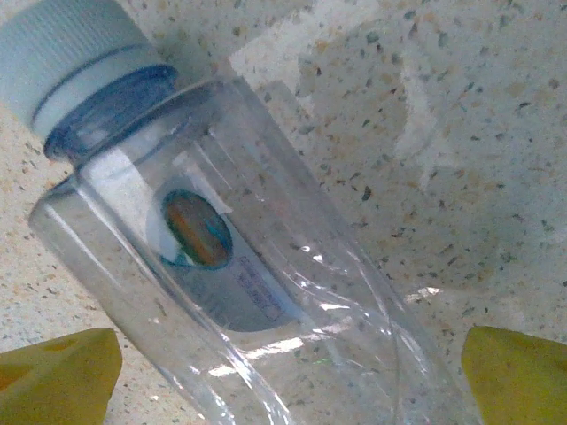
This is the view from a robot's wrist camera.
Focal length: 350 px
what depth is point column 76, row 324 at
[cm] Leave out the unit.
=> 14.0
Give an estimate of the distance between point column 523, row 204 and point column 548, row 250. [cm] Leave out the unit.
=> 1.7
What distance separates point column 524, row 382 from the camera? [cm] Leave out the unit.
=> 7.1
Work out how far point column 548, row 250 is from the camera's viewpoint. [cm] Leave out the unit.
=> 10.0
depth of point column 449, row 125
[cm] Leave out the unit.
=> 9.2
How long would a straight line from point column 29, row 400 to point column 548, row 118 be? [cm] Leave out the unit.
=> 13.1
